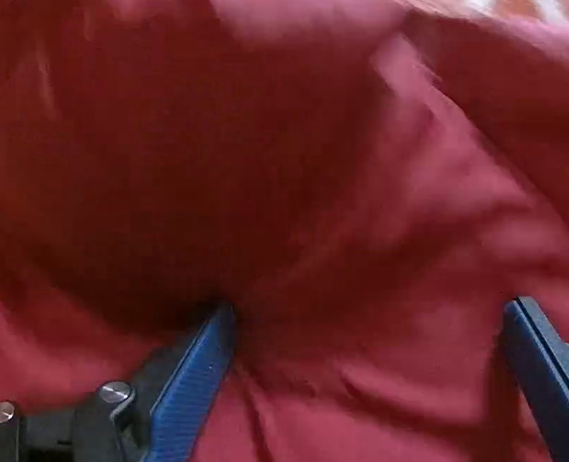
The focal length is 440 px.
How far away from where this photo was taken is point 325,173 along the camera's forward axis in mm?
111

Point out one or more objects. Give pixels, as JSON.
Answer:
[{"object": "dark red padded quilted garment", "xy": [319, 163]}]

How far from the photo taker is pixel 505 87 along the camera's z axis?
124 mm

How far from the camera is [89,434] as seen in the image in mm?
71

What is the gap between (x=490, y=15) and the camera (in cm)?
24.5

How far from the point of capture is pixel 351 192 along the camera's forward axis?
0.112 meters

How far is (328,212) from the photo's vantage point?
0.113m

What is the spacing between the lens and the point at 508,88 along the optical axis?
12.4 cm

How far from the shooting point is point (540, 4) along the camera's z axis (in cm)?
25.7
